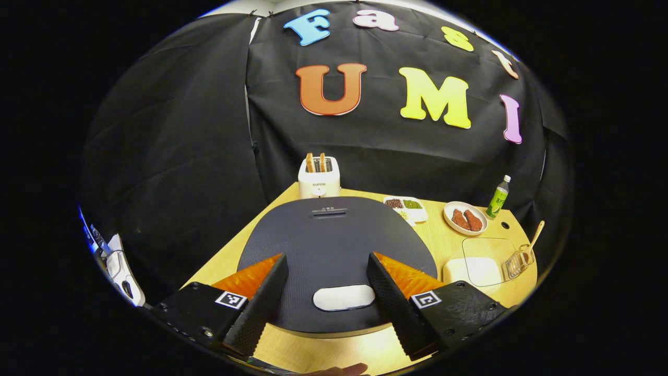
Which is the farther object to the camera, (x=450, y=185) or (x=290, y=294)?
(x=450, y=185)

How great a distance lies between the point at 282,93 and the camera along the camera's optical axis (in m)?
0.63

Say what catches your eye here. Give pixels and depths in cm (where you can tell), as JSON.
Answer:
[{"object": "rice cooker", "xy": [334, 235], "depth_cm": 18.0}, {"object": "white button", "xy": [343, 297], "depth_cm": 10.6}, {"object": "wooden table", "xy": [365, 350]}, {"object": "chopstick holder", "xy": [516, 263]}, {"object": "green bottle", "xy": [500, 196]}, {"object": "white toaster", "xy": [319, 176], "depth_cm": 46.0}]

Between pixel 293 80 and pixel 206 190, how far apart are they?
717mm

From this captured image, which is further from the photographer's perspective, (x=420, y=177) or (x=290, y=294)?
(x=420, y=177)

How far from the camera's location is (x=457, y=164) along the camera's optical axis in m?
0.62

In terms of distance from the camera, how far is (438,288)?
0.218 feet

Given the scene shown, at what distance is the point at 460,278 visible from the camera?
0.24 metres

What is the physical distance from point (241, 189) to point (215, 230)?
0.30 m

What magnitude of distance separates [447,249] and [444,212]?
179mm

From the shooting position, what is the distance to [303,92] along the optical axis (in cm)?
62.1

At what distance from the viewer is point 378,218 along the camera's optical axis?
0.688ft

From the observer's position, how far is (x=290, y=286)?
114 millimetres

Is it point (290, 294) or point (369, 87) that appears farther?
point (369, 87)

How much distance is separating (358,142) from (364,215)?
560 mm

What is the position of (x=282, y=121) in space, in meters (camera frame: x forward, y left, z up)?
(0.694, 0.246, 0.365)

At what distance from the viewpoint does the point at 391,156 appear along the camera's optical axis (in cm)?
69.9

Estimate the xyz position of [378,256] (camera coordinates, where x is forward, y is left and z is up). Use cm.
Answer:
(12.9, -3.7, -6.4)
